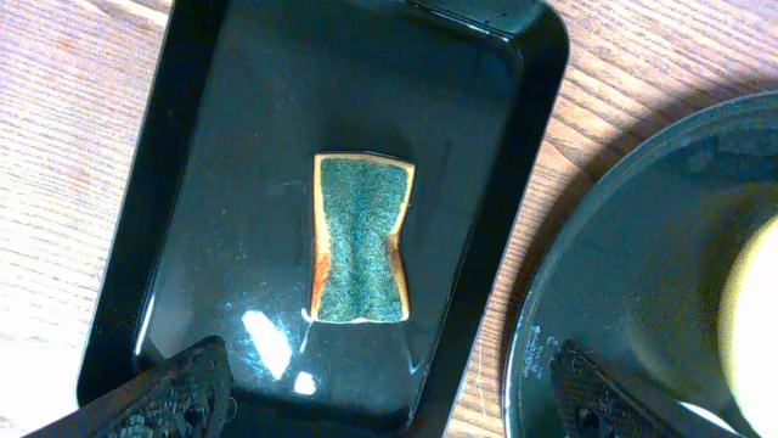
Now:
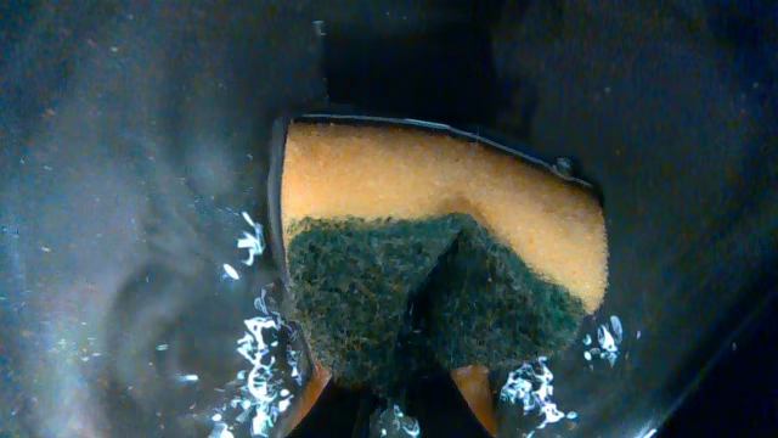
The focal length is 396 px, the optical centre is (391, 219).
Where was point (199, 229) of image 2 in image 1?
[275, 199]
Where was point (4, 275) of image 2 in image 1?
[195, 225]
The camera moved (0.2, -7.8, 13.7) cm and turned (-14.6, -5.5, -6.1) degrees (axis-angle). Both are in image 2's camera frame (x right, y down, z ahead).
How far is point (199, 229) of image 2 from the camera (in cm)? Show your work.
Same point in image 1: (275, 199)
Lens distortion: small
Without the rotation = (275, 199) rotated by (14.6, 5.5, 6.1) degrees = (319, 85)
Parallax in y = 85 - 229 = -144 px
Pixels from centre = 85 - 219 = -134 px
Depth = (focal length * move down - pixels from centre * move ahead) / parallax = (396 * (-7.8) - (-134) * 13.7) / (-144) = (-3088.8 - (-1835.8)) / (-144) = -1253 / (-144) = 8.7 cm
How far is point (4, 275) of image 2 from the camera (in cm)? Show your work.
Same point in image 1: (195, 225)
Lens distortion: small
Without the rotation = (195, 225) rotated by (14.6, 5.5, 6.1) degrees = (240, 105)
Parallax in x = 240 - 4 = 236 px
Pixels from centre = 240 - 391 = -151 px
Depth = (focal length * move right - pixels from centre * move ahead) / parallax = (396 * 0.2 - (-151) * 13.7) / 236 = (79.2 - (-2068.7)) / 236 = 2147.9 / 236 = 9.1 cm
